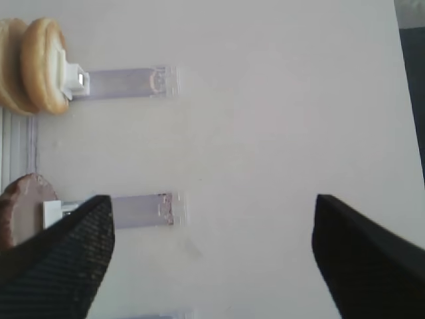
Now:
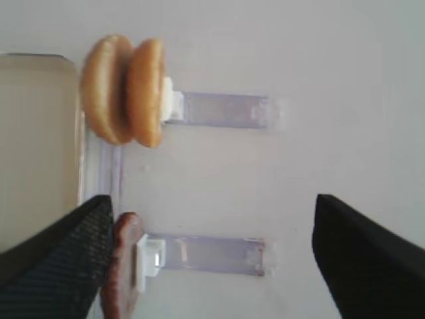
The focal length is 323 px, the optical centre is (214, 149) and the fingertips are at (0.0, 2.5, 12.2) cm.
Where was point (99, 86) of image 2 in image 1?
out of view
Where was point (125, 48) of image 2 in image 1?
[20, 27]
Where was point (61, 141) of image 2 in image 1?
out of view
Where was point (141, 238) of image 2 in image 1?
[51, 200]
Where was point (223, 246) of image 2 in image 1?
[135, 203]
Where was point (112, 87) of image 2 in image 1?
[6, 60]
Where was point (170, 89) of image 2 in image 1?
[65, 61]
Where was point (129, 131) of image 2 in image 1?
[28, 100]
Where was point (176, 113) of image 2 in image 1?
[82, 89]
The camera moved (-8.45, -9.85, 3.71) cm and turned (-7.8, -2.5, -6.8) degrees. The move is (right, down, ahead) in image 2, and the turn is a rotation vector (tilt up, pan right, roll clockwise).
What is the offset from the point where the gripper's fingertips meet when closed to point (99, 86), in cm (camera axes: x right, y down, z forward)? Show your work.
Match in image 1: out of view, so can't triangulate
Depth by eye ≈ 23.9 cm
Right of the camera = (x - centre x) × depth / focal length = (99 - 214) × 23.9 / 323 = -8.5 cm
Down from the camera = (y - centre y) × depth / focal length = (86 - 149) × 23.9 / 323 = -4.7 cm
Offset = (right, down, depth) - fingertips = (-8.5, -4.7, 23.9) - (0.0, 2.5, 12.2) = (-8.5, -7.2, 11.7) cm
Would the fingertips close on that exact spot? no
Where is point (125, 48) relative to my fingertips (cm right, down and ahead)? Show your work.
Match in image 1: (20, 27)
Lens distortion: small
With the camera's turn undone = (20, 27) rotated by (7.8, 2.5, 6.8) degrees = (45, -45)
Shift in y = -45 - 48 = -93 px
Pixels from centre = -45 - 149 = -194 px
Depth = (focal length × move down - pixels from centre × move ahead) / shift = (323 × (-9.85) - (-194) × 3.71) / (-93) = (-3181.55 - (-719.74)) / (-93) = -2461.81 / (-93) = 26.5 cm
Right of the camera = (x - centre x) × depth / focal length = (125 - 214) × 26.5 / 323 = -7.3 cm
Down from the camera = (y - centre y) × depth / focal length = (48 - 149) × 26.5 / 323 = -8.3 cm
Offset = (right, down, depth) - fingertips = (-7.3, -8.3, 26.5) - (0.0, 2.5, 12.2) = (-7.3, -10.8, 14.3) cm
Would the fingertips close on that exact spot? no
